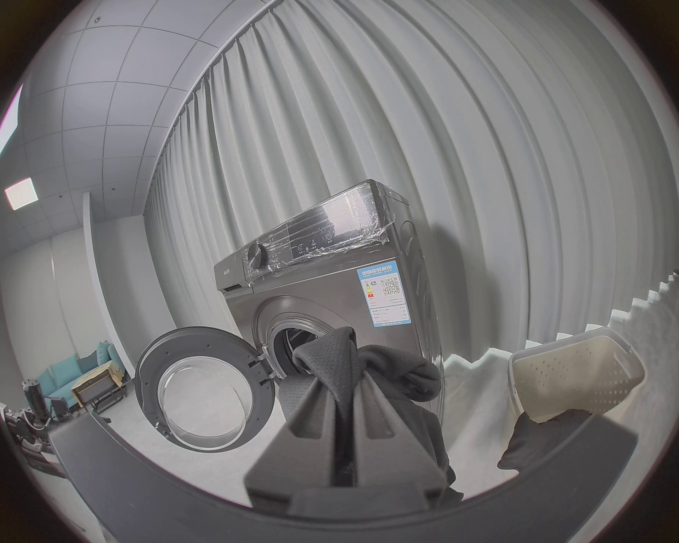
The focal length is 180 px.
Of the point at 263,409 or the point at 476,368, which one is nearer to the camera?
the point at 263,409

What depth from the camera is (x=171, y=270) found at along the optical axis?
216.9 centimetres

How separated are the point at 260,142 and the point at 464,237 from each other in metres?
1.201

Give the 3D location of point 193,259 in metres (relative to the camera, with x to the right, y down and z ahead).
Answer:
(-1.574, -0.122, 1.647)

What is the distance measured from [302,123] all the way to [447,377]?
5.089 feet

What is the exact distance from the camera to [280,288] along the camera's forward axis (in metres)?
0.406

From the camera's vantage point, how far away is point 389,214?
0.270m

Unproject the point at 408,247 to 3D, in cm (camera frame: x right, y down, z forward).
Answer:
(13.2, -4.5, 34.3)

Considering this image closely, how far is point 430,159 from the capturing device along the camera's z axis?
2.050ft

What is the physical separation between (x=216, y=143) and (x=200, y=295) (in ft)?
5.204

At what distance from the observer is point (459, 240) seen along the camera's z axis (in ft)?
2.146

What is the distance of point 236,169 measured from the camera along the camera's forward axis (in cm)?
108.0

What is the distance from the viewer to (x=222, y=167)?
43.44 inches

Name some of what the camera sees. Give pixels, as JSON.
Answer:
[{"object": "laundry basket", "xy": [580, 371]}]

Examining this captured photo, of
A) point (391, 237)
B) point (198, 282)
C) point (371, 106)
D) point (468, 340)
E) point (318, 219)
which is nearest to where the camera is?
point (391, 237)

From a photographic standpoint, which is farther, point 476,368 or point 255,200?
point 255,200

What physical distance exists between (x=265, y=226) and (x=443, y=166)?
100.8cm

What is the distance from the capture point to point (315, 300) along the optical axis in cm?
36.9
